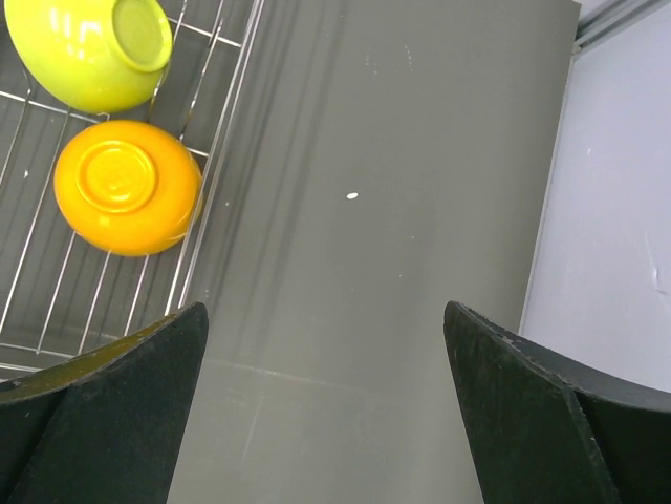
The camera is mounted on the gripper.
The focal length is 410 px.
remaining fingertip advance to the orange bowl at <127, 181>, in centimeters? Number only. 14.7
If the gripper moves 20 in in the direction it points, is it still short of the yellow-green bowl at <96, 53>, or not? no
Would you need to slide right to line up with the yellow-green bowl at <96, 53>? no
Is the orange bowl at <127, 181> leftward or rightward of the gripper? left
